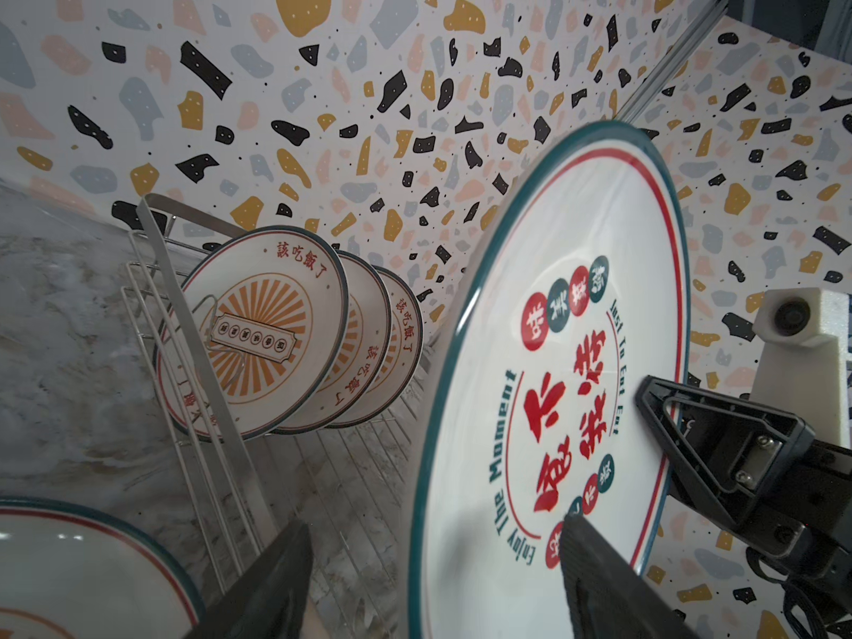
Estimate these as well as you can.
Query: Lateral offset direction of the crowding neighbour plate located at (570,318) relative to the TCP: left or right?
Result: Going by the photo, right.
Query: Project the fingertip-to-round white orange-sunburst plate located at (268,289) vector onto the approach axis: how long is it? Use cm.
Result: Around 24.6 cm forward.
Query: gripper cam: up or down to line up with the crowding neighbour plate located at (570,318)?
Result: Head up to aim at the crowding neighbour plate located at (570,318).
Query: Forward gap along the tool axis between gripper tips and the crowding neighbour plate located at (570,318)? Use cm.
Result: It's 6.6 cm.
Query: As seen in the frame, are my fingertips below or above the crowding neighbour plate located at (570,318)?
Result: In the frame, the fingertips are below the crowding neighbour plate located at (570,318).
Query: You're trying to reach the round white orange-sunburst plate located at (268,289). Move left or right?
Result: From what I can see, left.
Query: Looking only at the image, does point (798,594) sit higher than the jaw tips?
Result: No.
